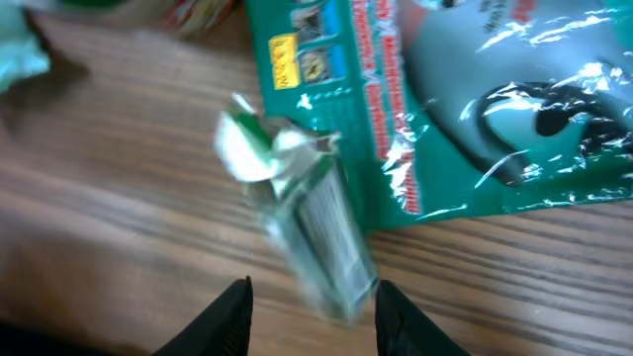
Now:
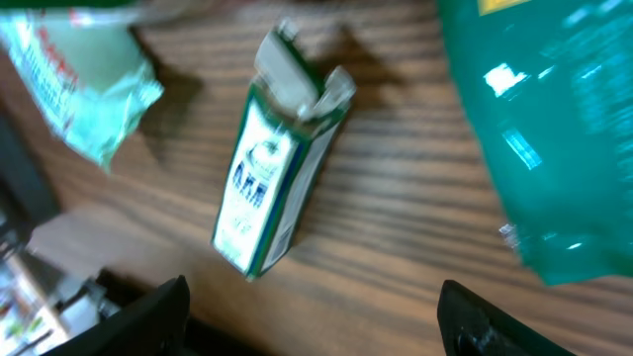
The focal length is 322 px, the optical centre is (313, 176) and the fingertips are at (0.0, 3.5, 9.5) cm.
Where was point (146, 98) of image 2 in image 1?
[30, 67]
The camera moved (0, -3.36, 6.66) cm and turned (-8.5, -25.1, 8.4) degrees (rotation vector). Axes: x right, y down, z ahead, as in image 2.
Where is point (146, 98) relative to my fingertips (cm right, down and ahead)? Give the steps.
Match in image 1: (30, 67)
Lens distortion: small
Without the rotation = (30, 67) rotated by (8.5, 25.1, -8.4) degrees = (200, 69)
Disparity in x = 200 - 146 = 54 px
Pixels from centre = 200 - 313 = -113 px
Depth = (focal length × move right - pixels from centre × move ahead) / disparity = (322 × 0 - (-113) × 6.66) / 54 = (0 - (-752.58)) / 54 = 752.58 / 54 = 13.9 cm
Right of the camera = (x - centre x) × depth / focal length = (146 - 313) × 13.9 / 322 = -7.2 cm
Down from the camera = (y - centre y) × depth / focal length = (98 - 176) × 13.9 / 322 = -3.4 cm
Offset = (right, down, depth) - fingertips = (-7.2, -3.4, 13.9) - (0.0, 3.5, 9.5) = (-7.2, -6.9, 4.4) cm
Is that point where the fingertips would close? no
